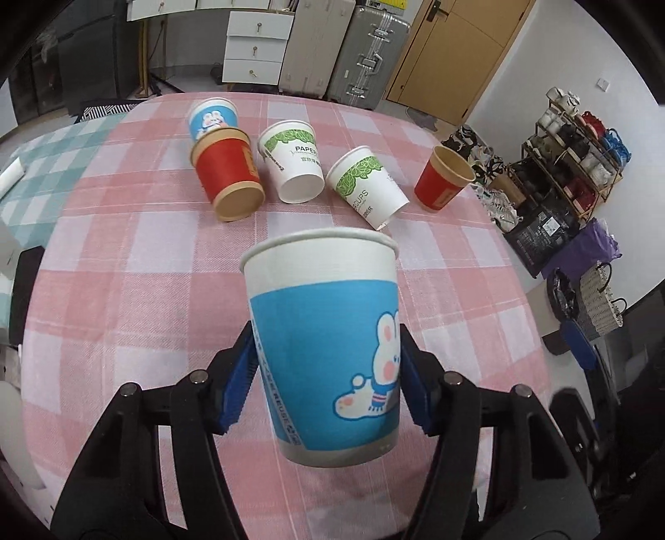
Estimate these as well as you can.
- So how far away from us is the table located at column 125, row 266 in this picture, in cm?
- 20.3 centimetres
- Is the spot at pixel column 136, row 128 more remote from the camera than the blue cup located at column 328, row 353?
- yep
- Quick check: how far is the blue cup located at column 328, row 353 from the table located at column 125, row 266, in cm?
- 24.1 centimetres
